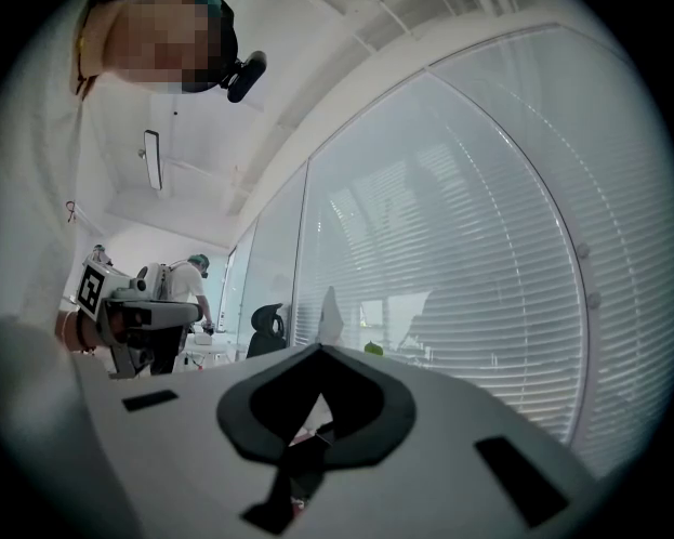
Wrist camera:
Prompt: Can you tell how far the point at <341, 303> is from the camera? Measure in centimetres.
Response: 65.7 cm

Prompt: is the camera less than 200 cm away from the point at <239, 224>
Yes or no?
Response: no

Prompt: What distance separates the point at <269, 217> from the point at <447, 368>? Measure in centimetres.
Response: 178.1 cm

